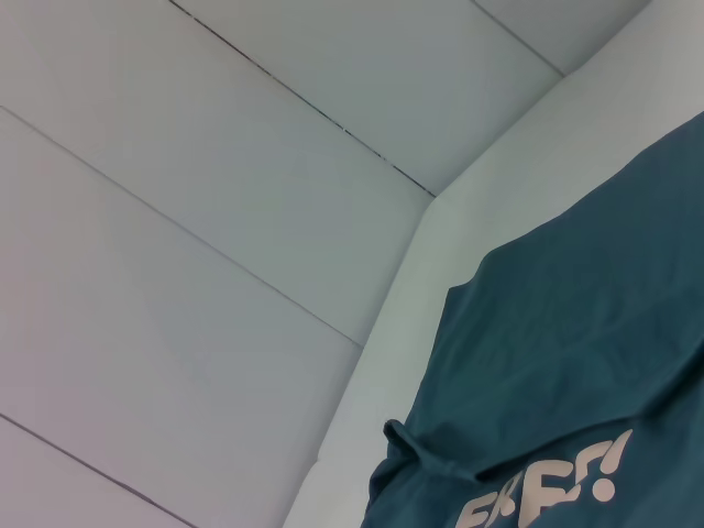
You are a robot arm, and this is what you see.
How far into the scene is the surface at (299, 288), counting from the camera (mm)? 1122 millimetres
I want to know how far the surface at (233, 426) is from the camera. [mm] 976 millimetres
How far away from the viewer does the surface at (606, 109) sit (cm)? 80.6 centimetres
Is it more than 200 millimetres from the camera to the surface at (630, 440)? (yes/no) yes
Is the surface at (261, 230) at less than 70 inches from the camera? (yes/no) yes
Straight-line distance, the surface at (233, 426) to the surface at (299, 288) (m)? 0.258 metres
